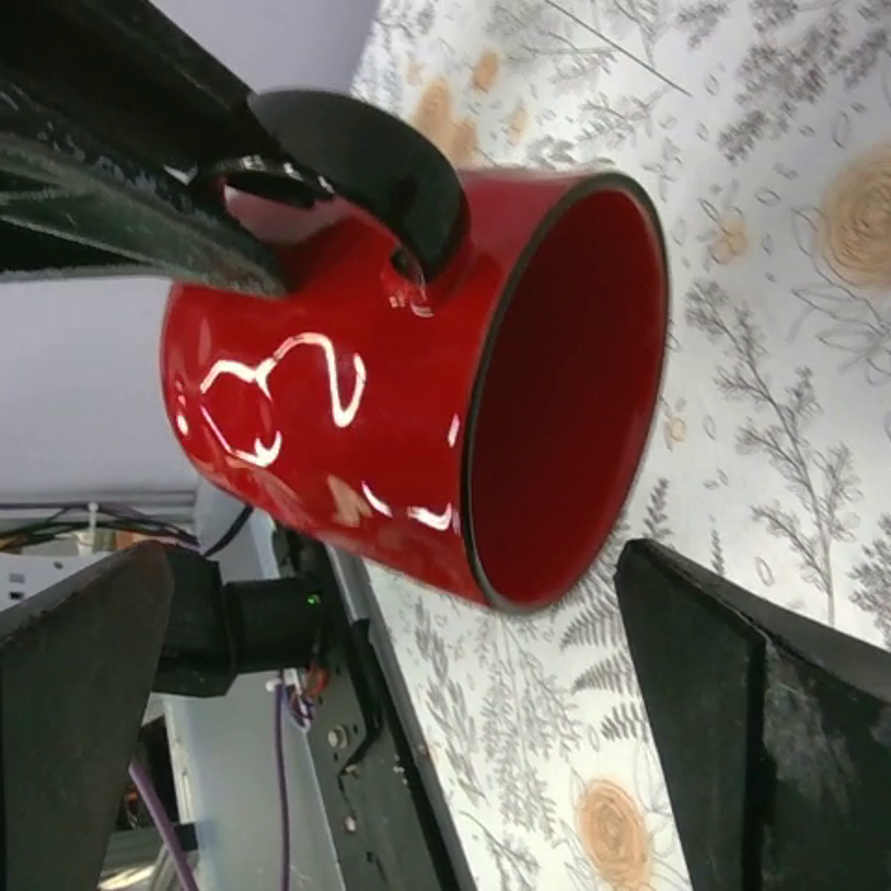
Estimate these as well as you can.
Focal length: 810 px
Question: Give me the side offset to the red mug near (420, 416), measured from the fingertips. (Unit: millimetres)
Answer: 4 millimetres to the right

